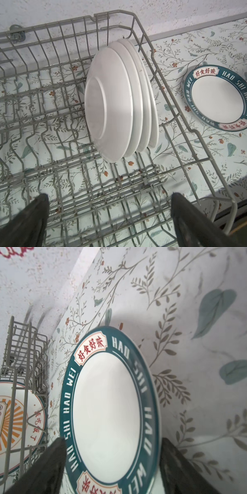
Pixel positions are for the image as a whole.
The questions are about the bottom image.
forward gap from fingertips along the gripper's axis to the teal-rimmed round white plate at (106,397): 6.5 cm
